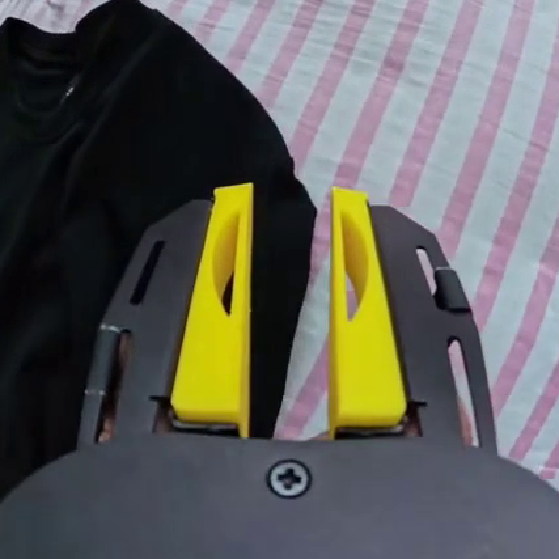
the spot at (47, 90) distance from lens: 10.6 in
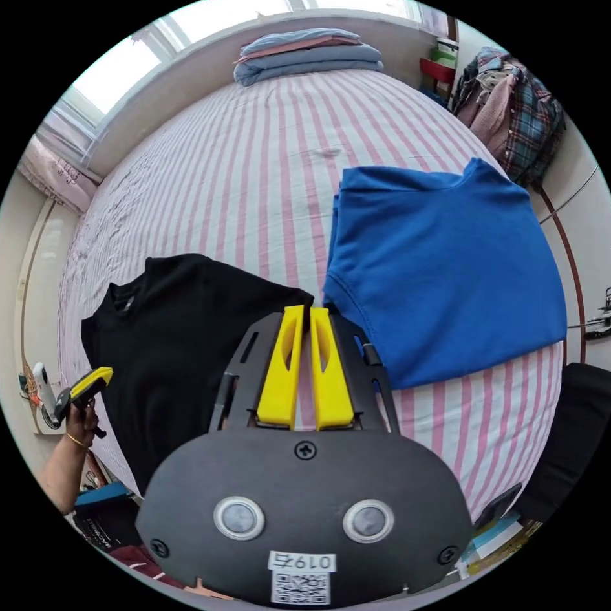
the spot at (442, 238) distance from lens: 6.1 in
